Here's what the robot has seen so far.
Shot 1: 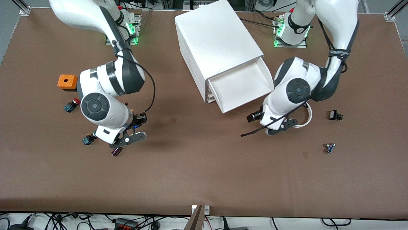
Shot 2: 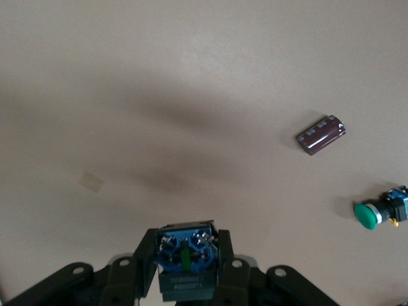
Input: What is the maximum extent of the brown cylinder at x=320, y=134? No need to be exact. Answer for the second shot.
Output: about 6 cm
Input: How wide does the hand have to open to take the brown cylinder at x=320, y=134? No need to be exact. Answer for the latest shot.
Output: about 3 cm
